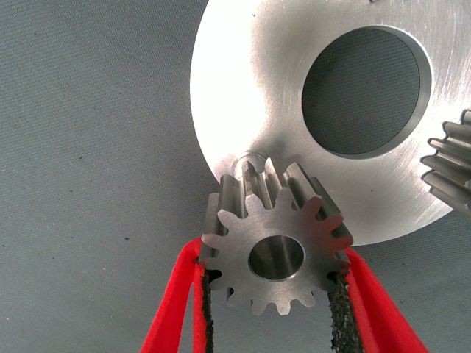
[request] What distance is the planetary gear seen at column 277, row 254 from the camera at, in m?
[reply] 0.083 m.
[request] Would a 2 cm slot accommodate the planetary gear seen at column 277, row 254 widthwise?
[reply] No.
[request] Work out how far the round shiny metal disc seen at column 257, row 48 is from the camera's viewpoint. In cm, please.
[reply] 10.6 cm.
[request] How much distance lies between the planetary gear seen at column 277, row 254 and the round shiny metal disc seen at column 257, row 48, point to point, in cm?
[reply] 7.4 cm.
